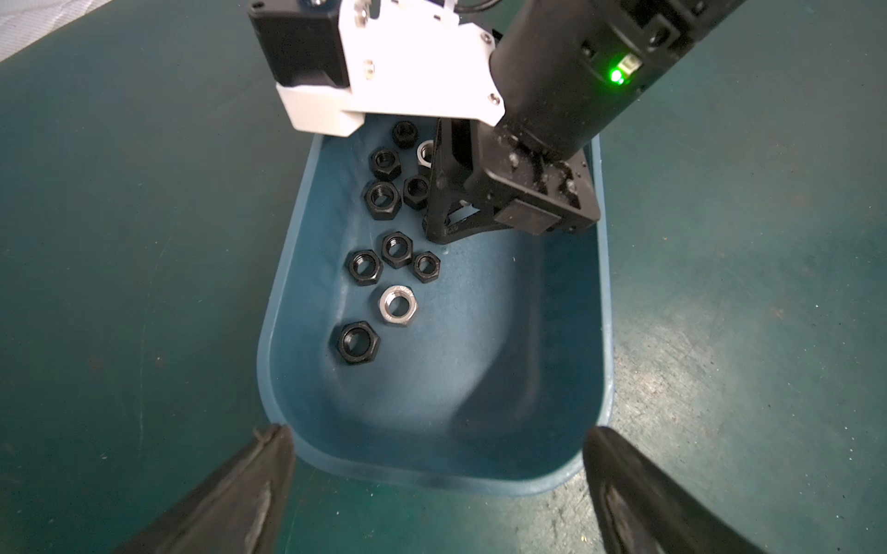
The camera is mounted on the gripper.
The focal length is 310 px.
1. If the gripper moves 3 in in the direction it points, is it still short of the silver nut @ column 398, row 291, or not?
yes
2. To point directly at the dark nut @ column 383, row 199, which way does the arm need to shift in the wrist camera view, upward or downward?
up
3. Please give the horizontal and the vertical move that line up the jaws with the black nut @ column 395, row 243. Report lengths in inches.
1.2 in left / 0.2 in up
